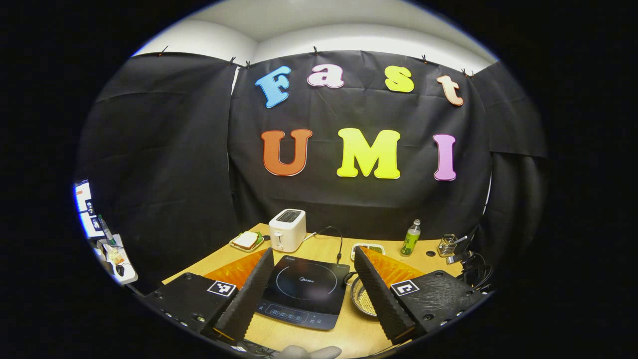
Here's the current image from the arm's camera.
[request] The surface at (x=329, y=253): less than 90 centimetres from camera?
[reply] Yes
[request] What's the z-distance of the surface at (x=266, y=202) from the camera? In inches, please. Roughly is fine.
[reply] 36 inches
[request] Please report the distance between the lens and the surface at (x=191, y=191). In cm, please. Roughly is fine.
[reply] 67 centimetres
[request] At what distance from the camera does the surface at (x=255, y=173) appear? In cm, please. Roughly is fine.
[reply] 90 centimetres
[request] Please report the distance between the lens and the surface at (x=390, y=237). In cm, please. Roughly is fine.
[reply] 78 centimetres
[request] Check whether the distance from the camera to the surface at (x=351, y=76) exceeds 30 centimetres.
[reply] Yes
